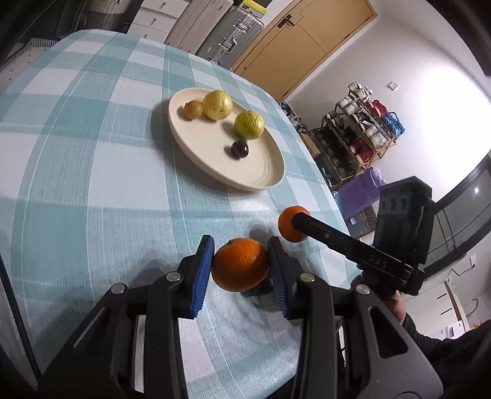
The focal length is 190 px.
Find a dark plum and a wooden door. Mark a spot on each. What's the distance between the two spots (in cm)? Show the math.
Dark plum: at (239, 149), depth ≈ 25.7 cm
Wooden door: at (307, 43), depth ≈ 169.7 cm
Difference across the image ≈ 198.6 cm
Depth difference = 169.7 - 25.7 = 144.0 cm
Distance = √(difference across the image² + depth difference²) = √(198.6² + 144.0²) = 245.3 cm
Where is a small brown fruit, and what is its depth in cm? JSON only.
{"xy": [193, 110], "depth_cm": 23.9}
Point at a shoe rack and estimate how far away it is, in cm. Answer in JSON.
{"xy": [359, 129], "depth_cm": 141.3}
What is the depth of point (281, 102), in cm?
223.3
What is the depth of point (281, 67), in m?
2.000
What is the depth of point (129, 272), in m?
0.115
